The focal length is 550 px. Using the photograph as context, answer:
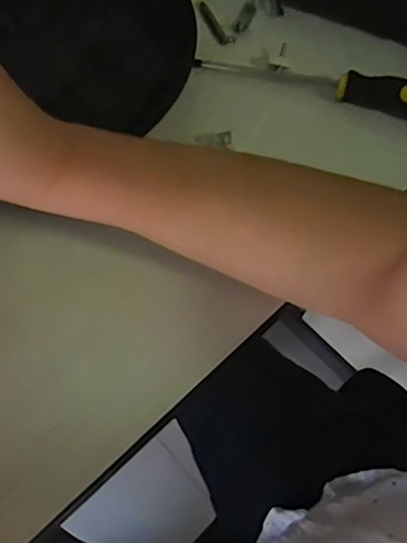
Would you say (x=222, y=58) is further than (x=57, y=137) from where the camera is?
Yes

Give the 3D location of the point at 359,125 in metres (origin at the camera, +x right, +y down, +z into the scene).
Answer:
(0.120, -0.113, 0.427)

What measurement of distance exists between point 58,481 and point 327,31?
39.3cm

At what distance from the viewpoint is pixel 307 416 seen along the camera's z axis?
56.5cm

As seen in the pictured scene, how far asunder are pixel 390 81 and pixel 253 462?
392mm

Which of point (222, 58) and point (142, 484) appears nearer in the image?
point (222, 58)

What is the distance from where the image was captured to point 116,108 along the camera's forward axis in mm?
404

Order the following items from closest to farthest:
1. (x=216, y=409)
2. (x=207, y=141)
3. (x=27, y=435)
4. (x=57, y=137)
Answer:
(x=57, y=137) < (x=27, y=435) < (x=207, y=141) < (x=216, y=409)

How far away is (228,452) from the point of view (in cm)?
59.2

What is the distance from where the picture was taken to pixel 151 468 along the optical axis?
27.35 inches

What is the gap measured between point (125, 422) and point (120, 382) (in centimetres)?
2.4

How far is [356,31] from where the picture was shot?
449 mm

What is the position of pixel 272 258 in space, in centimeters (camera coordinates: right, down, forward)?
(3.7, -0.8, 30.4)

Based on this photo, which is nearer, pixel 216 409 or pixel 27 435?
pixel 27 435

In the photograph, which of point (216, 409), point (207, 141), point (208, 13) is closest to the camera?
point (207, 141)

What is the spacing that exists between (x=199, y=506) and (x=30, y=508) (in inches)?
16.14

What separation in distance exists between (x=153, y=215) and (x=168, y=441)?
1.588ft

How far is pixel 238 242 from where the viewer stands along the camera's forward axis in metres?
0.296

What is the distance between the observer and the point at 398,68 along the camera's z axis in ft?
1.433

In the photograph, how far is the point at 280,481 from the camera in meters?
0.575

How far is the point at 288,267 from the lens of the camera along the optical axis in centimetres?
30.9

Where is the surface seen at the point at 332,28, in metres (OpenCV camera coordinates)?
(0.105, -0.201, 0.452)

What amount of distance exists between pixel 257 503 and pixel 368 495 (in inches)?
10.70
